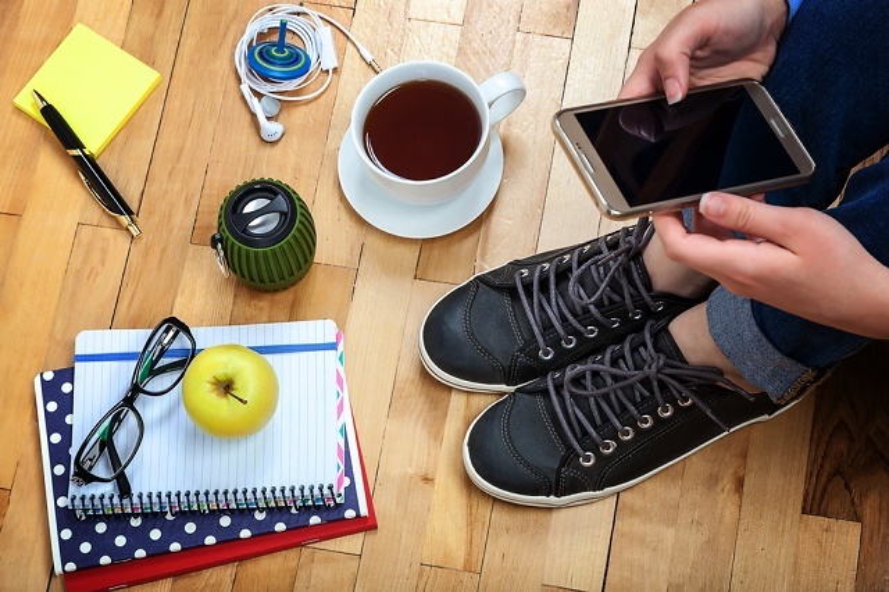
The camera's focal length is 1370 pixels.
How far is the eyeglasses from me, looking through this camera (millimeters)?
approximately 959 millimeters
How far back from the lens is the black sneaker at pixel [604, 424] (millimeters)?
approximately 972 millimeters
how far between the spiral notebook at pixel [213, 459] and the black sneaker at pixel [604, 424]
Give it in millimeters.
approximately 278 millimeters
How far does the camera sit from the smartphone (millimeters)?
approximately 857 millimeters
What is the depth value of the spot at [738, 310] (millimeters)?
approximately 875 millimeters
